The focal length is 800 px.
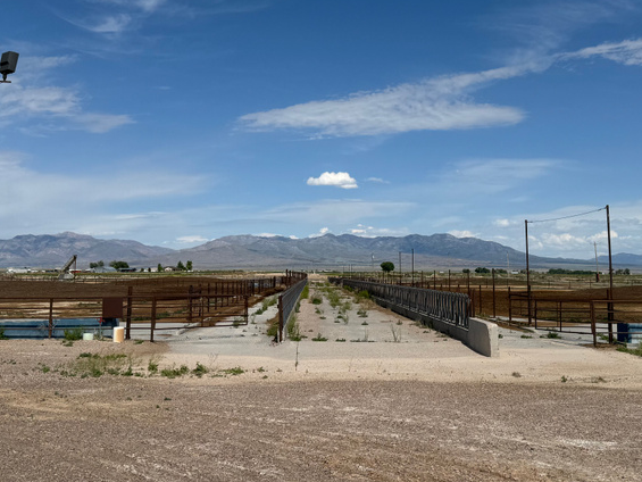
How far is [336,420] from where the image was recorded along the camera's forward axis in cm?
1201

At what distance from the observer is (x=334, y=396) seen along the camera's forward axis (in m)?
14.4

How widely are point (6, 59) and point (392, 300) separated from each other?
1049 inches

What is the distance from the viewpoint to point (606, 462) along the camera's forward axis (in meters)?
9.34

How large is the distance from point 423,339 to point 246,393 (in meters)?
11.3

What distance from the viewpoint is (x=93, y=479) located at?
27.6 ft

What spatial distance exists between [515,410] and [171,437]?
18.1 ft

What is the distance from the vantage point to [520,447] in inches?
399

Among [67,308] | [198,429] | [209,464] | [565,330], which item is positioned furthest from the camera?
[67,308]

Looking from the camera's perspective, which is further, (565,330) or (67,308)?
(67,308)

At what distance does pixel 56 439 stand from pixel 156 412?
240 cm

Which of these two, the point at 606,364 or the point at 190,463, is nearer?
the point at 190,463

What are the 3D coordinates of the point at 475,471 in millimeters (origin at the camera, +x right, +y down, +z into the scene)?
(1670, 2480, 8857)

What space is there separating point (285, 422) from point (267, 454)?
210 centimetres

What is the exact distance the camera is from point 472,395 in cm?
1458

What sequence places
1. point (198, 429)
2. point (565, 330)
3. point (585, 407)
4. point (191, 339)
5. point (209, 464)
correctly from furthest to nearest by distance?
point (565, 330)
point (191, 339)
point (585, 407)
point (198, 429)
point (209, 464)

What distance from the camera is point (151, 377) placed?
16.8 m

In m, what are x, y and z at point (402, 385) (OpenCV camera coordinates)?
(1.58, 2.79, 15.72)

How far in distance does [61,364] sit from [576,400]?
36.5ft

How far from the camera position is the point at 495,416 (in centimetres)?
1235

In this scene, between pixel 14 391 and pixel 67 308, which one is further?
pixel 67 308

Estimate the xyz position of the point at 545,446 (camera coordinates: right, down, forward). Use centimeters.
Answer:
(281, 256, 1023)

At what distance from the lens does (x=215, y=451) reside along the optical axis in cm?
980
